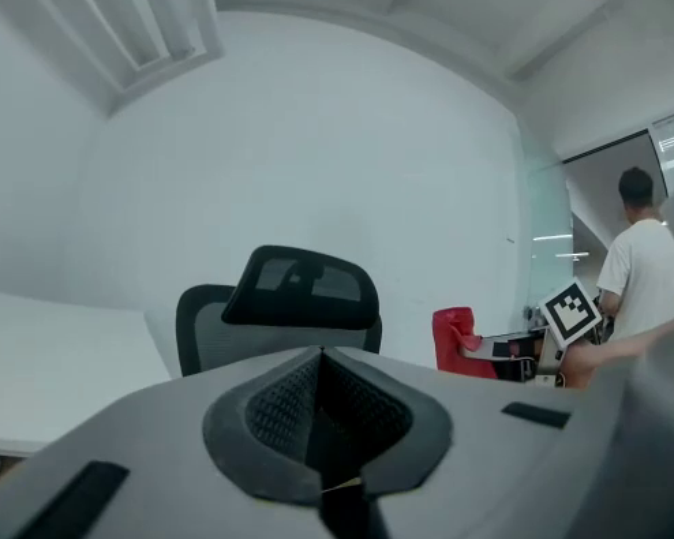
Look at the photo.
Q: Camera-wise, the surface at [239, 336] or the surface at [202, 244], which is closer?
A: The surface at [239, 336].
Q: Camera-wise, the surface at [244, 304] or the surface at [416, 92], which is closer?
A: The surface at [244, 304].
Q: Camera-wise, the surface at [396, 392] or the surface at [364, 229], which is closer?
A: The surface at [396, 392].
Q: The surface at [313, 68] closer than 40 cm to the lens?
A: Nope.
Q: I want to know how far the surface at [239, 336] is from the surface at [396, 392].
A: About 41.7 cm.
